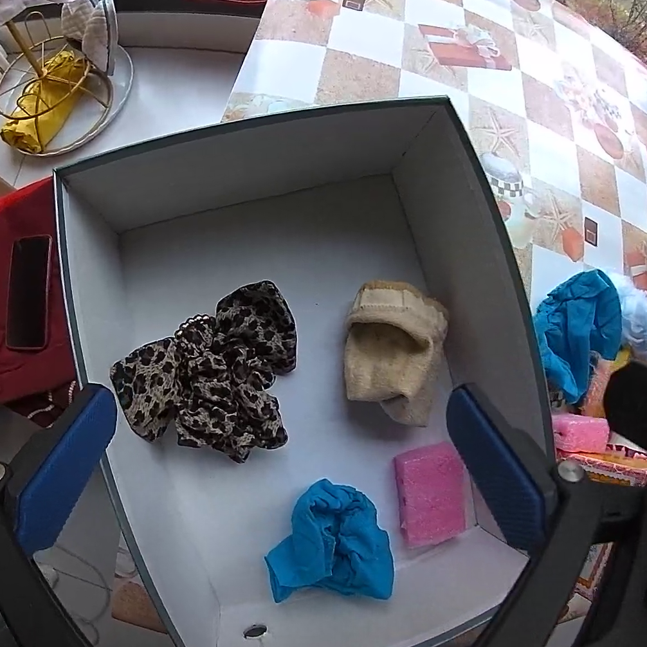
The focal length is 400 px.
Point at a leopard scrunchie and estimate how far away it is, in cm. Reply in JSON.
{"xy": [208, 373], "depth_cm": 20.2}
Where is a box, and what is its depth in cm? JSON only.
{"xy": [79, 287], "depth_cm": 16.4}
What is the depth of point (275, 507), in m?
0.226
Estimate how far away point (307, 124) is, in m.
0.183
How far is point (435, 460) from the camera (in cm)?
22.6
